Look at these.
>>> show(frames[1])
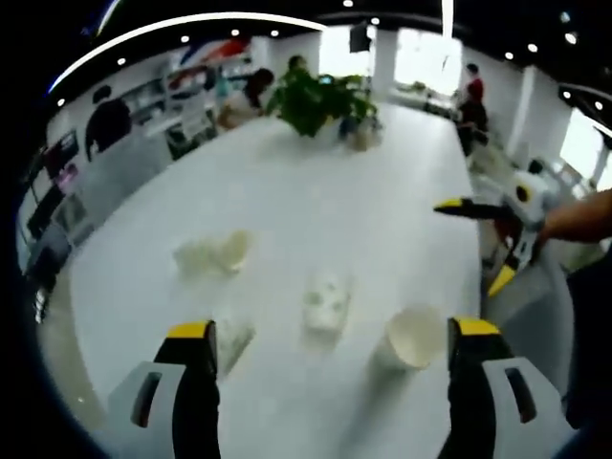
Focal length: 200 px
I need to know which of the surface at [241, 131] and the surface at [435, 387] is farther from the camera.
The surface at [241, 131] is further away.
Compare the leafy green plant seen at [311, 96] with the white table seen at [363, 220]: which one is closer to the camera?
The white table, by the look of it.
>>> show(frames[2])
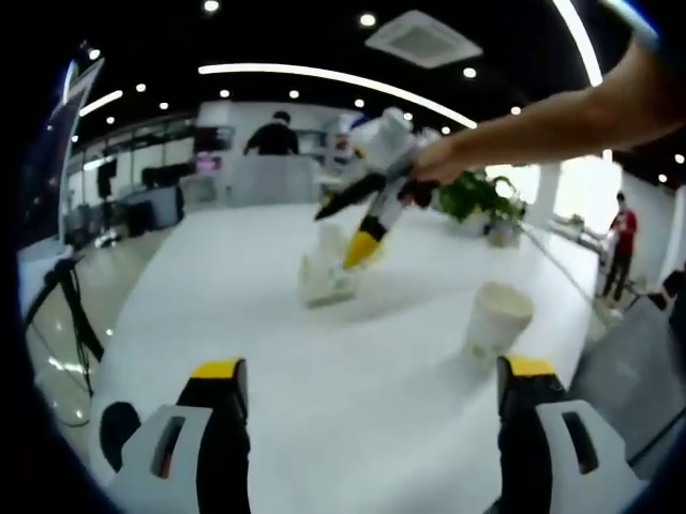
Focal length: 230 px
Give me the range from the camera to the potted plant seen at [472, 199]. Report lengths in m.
The potted plant seen at [472, 199] sits about 0.764 m away.
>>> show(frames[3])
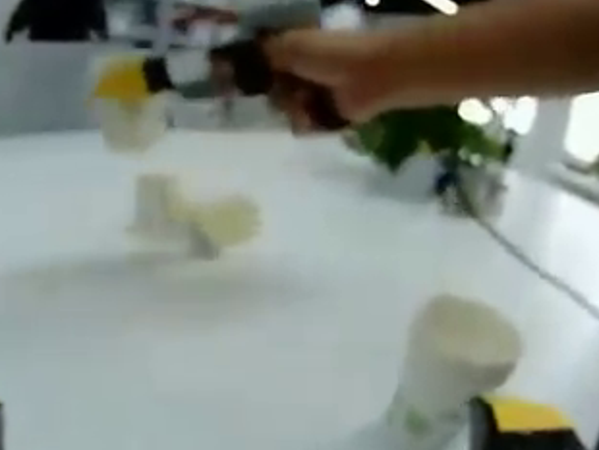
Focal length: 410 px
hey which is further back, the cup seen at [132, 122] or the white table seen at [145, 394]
Farther: the cup
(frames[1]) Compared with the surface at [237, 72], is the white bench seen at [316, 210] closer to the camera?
Yes
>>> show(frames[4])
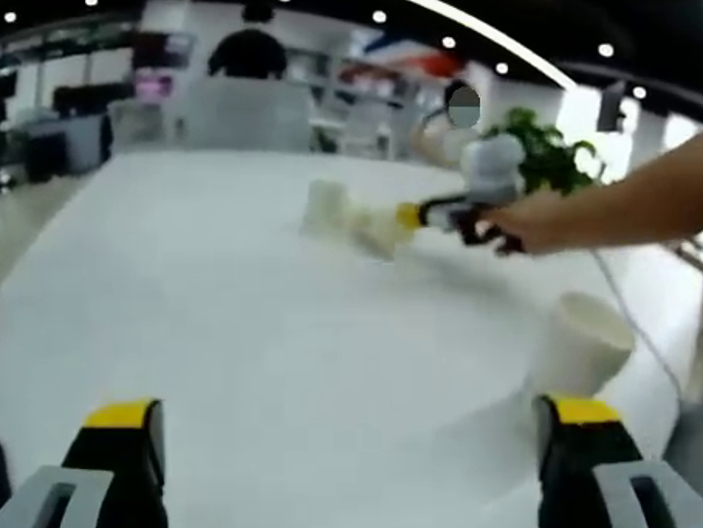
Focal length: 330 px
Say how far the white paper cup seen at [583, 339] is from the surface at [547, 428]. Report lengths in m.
It's about 0.111 m.
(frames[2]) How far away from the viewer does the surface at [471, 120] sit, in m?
Somewhere near 4.435 m.
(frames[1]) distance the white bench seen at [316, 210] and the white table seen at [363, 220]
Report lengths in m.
About 0.110 m, straight-line.
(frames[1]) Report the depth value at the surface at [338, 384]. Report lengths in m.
About 0.221 m.
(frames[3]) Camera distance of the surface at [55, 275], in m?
I'd estimate 0.358 m.
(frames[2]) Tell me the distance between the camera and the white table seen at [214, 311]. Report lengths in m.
Approximately 0.287 m.
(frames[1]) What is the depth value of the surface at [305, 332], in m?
It's roughly 0.275 m from the lens.
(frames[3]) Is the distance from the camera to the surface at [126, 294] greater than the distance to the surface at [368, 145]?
No
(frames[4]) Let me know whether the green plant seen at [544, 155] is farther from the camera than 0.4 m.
Yes
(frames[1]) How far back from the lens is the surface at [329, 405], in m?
0.199 m, roughly.
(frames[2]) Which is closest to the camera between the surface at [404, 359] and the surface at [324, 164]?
The closer one is the surface at [404, 359].
